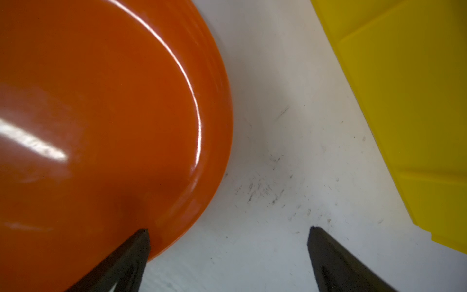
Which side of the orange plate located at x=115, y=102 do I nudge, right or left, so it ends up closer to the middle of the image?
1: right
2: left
2
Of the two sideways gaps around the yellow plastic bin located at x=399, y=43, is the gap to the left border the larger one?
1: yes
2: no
1
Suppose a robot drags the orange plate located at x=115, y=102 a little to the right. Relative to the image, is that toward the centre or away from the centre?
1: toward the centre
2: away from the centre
1
